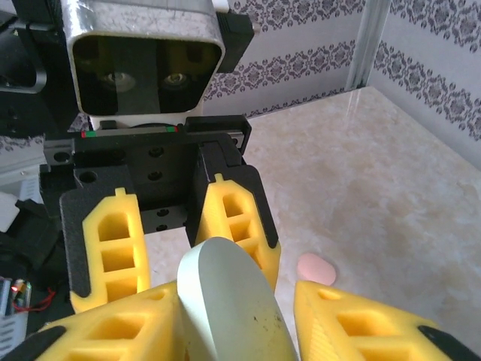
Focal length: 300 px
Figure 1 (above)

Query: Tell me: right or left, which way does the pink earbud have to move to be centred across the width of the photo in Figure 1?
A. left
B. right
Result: A
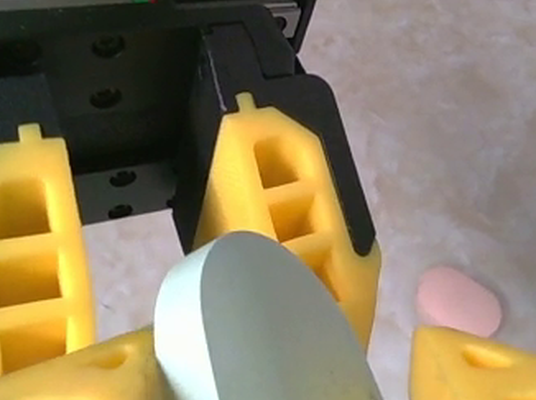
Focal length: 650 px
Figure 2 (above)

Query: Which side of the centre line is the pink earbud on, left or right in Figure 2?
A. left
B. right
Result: B
